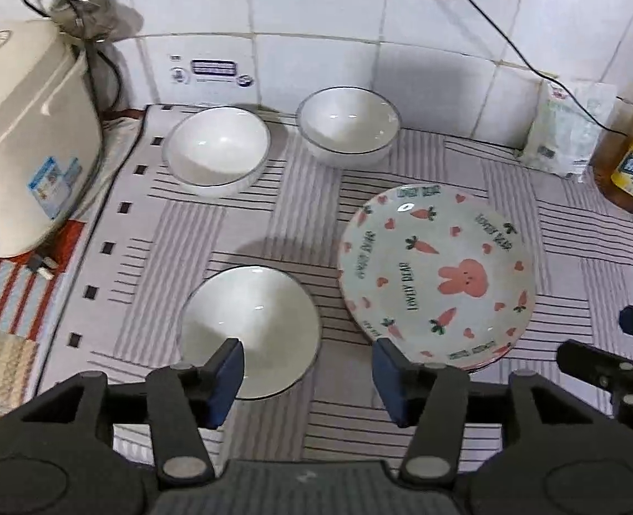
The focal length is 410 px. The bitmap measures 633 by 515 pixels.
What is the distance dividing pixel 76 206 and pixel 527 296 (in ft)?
1.732

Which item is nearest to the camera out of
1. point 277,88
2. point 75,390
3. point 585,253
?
point 75,390

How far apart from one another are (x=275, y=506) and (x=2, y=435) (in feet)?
0.184

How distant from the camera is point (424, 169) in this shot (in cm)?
50.8

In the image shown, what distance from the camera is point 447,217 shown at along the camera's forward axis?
446 mm

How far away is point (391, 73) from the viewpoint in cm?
52.0

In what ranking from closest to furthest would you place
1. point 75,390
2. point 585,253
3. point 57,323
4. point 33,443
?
point 33,443 → point 75,390 → point 57,323 → point 585,253

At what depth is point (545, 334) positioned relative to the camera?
0.397 meters

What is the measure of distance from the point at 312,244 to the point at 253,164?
0.412 ft

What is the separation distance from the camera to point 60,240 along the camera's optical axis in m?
0.439

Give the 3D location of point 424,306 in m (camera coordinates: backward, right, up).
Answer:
(-0.400, 0.106, -0.047)

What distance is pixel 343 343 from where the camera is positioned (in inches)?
15.26

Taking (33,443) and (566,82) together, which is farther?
(566,82)

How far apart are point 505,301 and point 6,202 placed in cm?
54.3

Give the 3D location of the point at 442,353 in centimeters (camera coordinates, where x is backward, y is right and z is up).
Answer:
(-37.3, 11.8, -8.8)

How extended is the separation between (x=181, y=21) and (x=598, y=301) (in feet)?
2.096

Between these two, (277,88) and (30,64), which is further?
(277,88)

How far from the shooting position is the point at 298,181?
482 mm

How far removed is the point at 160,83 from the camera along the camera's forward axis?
56.3cm

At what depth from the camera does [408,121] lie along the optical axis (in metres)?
0.578

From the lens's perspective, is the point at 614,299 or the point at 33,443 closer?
the point at 33,443

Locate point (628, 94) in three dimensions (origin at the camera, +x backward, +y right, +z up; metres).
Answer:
(-0.443, 0.446, 0.242)

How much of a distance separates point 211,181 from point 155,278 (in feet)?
0.419
